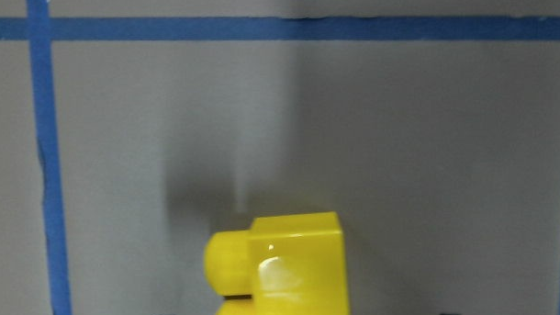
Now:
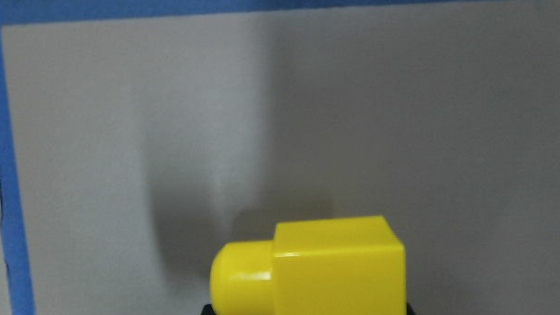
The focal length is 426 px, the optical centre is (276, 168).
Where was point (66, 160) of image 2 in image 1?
[100, 152]
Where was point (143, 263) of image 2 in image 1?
[159, 238]
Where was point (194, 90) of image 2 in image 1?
[206, 100]
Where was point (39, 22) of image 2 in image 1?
[83, 40]
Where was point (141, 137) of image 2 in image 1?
[162, 136]
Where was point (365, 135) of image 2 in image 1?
[343, 143]
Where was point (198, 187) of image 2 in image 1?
[206, 179]
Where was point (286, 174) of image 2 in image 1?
[278, 172]
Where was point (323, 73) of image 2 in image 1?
[311, 92]
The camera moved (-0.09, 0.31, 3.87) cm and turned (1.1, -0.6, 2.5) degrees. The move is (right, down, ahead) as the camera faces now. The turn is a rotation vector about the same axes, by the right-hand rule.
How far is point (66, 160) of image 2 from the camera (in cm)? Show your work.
Match in image 1: (100, 152)
Lens distortion: small
Corrected for the turn = (100, 152) rotated by (-1.1, 0.6, -2.5) degrees = (105, 168)
Parallax in x = 105 - 66 = 39 px
Pixels from centre = 105 - 276 = -171 px
Depth = (focal length × move right - pixels from centre × move ahead) / parallax = (426 × (-0.09) - (-171) × 3.87) / 39 = (-38.34 - (-661.77)) / 39 = 623.43 / 39 = 16.0 cm
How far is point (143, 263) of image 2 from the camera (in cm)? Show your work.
Match in image 1: (159, 238)
Lens distortion: small
Corrected for the turn = (159, 238) rotated by (-1.1, 0.6, -2.5) degrees = (167, 251)
Parallax in x = 167 - 143 = 24 px
Pixels from centre = 167 - 276 = -109 px
Depth = (focal length × move right - pixels from centre × move ahead) / parallax = (426 × (-0.09) - (-109) × 3.87) / 24 = (-38.34 - (-421.83)) / 24 = 383.49 / 24 = 16.0 cm
